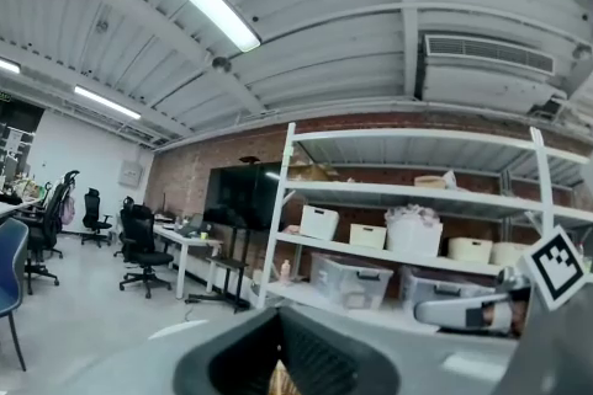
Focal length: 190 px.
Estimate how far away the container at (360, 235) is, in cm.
125.4
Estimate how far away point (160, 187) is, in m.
3.719
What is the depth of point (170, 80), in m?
2.079
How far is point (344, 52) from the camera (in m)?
1.388
